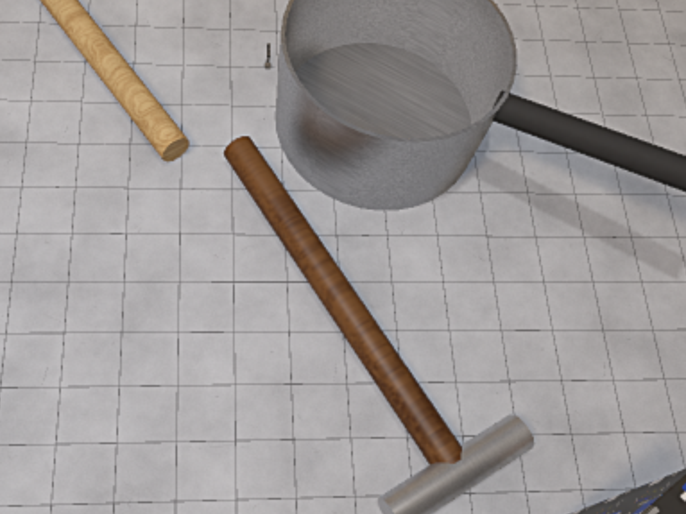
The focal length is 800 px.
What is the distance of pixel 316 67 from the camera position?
67.7 centimetres

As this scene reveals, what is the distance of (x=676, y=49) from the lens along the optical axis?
74.9 cm

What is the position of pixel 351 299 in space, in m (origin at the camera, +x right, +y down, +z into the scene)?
(0.006, 0.030, 0.561)

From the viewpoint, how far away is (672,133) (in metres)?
0.704

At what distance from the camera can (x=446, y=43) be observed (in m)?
0.670

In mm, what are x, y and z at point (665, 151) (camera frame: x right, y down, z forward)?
(211, -69, 544)

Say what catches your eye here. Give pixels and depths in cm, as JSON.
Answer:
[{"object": "hammer", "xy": [382, 362], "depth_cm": 54.4}, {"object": "pot", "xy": [425, 81], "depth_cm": 68.6}]

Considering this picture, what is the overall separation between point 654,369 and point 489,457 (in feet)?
0.527

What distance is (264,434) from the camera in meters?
0.534

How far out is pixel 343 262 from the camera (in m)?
0.602

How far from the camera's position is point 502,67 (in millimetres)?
611

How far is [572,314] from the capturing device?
24.04 inches

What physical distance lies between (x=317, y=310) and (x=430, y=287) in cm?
8.8
